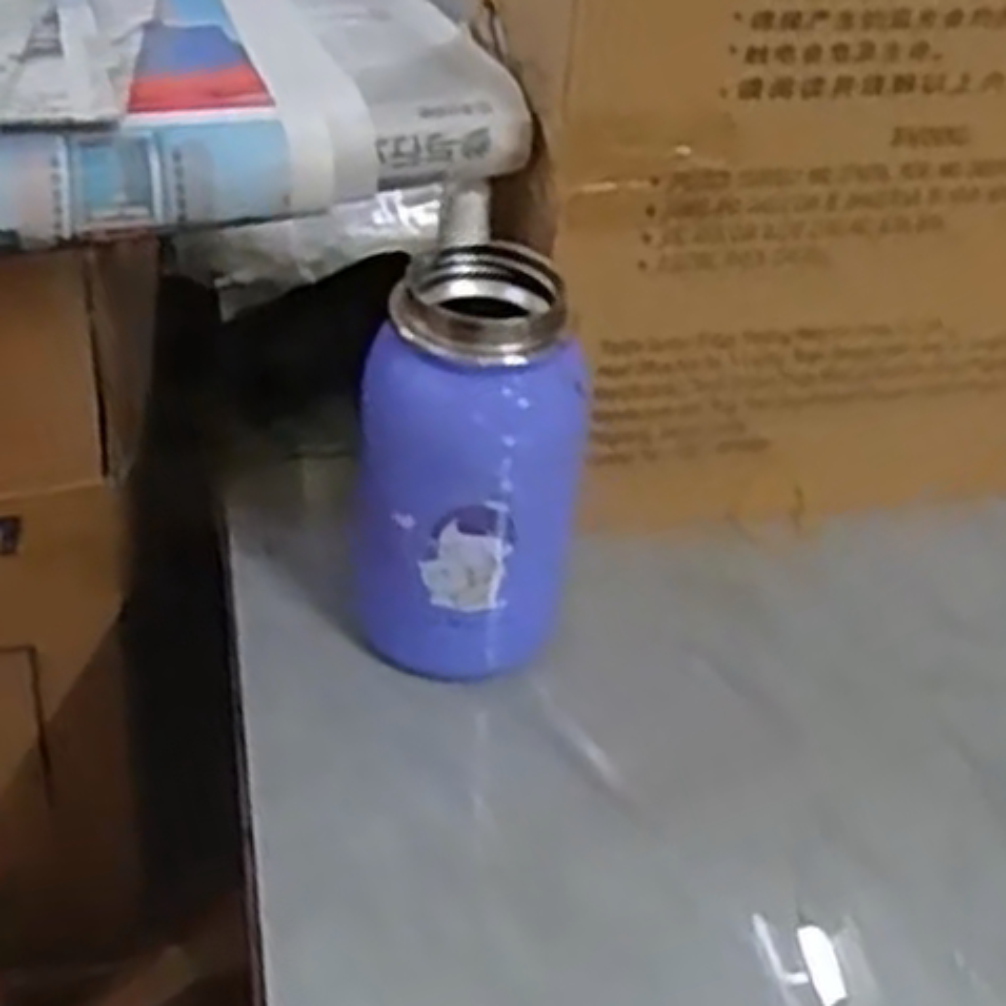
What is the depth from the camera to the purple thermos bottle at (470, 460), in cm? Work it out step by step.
Opposite edges: (484, 242), (459, 682)
True size across the view ≈ 14.9 cm
Size in the image = √((484 − 459)² + (682 − 242)²) = 441 px
Focal length ≈ 1540 px
Distance from the camera = focal length × true size ÷ size in the image = 1540 × 14.9 ÷ 441 = 52.0 cm
